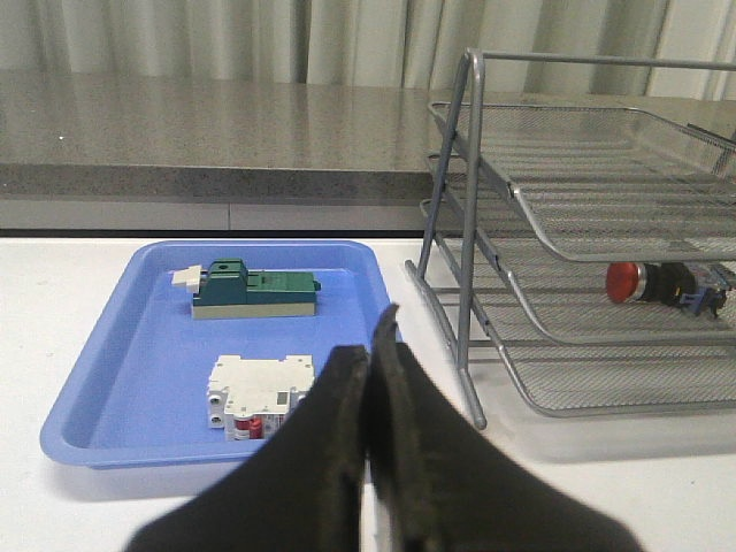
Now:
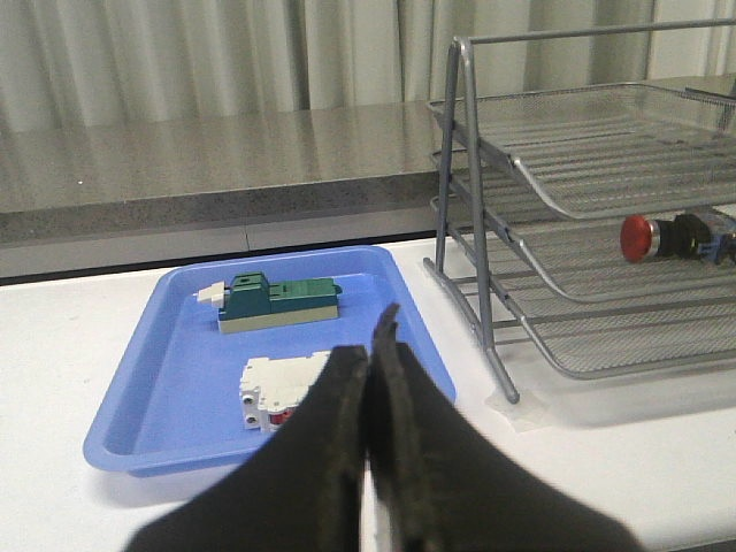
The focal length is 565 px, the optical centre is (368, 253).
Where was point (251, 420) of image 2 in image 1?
[216, 420]
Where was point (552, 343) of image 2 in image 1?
[524, 370]
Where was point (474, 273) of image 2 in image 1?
[454, 284]
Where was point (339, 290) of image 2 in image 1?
[319, 287]
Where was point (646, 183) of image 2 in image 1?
[640, 227]
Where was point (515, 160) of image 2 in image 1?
[515, 190]
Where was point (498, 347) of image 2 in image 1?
[470, 367]
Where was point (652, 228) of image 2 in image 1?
[640, 272]
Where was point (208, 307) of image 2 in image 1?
[182, 290]
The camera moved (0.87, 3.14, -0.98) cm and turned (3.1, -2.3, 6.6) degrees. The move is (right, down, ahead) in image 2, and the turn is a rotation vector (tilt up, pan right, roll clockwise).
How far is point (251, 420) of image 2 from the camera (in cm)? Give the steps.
In image 1: (216, 420)
Lens distortion: small
Without the rotation = (216, 420) rotated by (-3.1, 2.3, -6.6) degrees = (260, 467)
Shift in y = 467 - 420 = 47 px
Pixels from centre = 467 - 253 = 214 px
Depth = (focal length * move down - pixels from centre * move ahead) / shift = (565 * 3.14 - 214 * (-0.98)) / 47 = (1774.1 - (-209.72)) / 47 = 1983.82 / 47 = 42.2 cm
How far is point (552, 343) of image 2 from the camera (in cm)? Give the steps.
In image 1: (524, 370)
Lens distortion: small
Without the rotation = (524, 370) rotated by (-3.1, 2.3, -6.6) degrees = (565, 383)
Shift in y = 383 - 343 = 40 px
Pixels from centre = 383 - 253 = 130 px
Depth = (focal length * move down - pixels from centre * move ahead) / shift = (565 * 3.14 - 130 * (-0.98)) / 40 = (1774.1 - (-127.4)) / 40 = 1901.5 / 40 = 47.5 cm
